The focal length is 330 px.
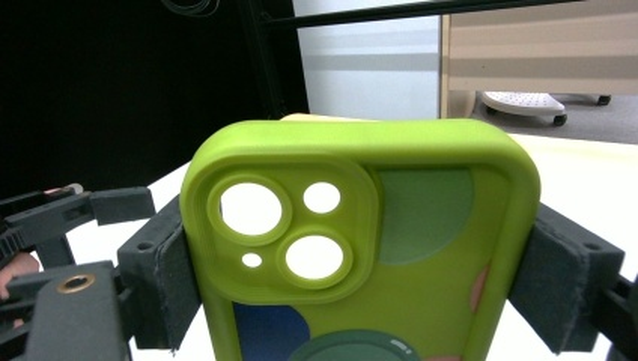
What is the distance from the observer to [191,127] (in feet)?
4.858

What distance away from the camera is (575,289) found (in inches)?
2.49

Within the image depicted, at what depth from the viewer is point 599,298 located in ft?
0.209

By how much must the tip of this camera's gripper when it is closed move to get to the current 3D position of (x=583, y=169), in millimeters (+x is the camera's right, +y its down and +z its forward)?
(269, -18, 228)

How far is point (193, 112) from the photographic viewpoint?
1.472 meters

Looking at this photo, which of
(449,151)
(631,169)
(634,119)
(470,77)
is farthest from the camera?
(634,119)

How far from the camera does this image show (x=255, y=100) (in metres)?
1.712

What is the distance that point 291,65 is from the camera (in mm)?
1531

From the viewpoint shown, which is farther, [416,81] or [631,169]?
[416,81]

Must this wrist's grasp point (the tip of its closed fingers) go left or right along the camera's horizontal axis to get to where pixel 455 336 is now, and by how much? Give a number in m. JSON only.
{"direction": "right", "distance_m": 0.027}

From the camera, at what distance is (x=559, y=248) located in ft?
0.214

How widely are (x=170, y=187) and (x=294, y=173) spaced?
1.465ft

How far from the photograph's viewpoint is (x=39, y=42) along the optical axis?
1009 millimetres

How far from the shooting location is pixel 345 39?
5.107ft

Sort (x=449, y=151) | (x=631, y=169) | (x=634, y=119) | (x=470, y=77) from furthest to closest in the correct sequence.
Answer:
(x=634, y=119), (x=470, y=77), (x=631, y=169), (x=449, y=151)

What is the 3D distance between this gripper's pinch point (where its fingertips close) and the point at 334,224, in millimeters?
44

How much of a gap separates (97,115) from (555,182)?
135.8cm

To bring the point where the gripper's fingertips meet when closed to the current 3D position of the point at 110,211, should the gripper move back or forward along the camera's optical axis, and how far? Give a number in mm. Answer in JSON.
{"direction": "forward", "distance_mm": 126}

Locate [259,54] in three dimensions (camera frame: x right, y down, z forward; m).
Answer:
(-0.273, -0.581, 1.516)

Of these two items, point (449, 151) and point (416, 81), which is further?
point (416, 81)

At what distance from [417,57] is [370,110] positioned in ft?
1.195

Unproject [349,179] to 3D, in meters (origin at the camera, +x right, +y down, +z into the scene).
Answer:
(0.006, 0.000, 0.065)

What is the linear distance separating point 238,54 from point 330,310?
167.4 centimetres

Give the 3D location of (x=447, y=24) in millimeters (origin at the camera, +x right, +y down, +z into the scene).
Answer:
(516, -619, 1295)

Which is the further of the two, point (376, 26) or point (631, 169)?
point (376, 26)

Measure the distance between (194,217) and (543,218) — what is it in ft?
0.248

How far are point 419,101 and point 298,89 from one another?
0.573 m
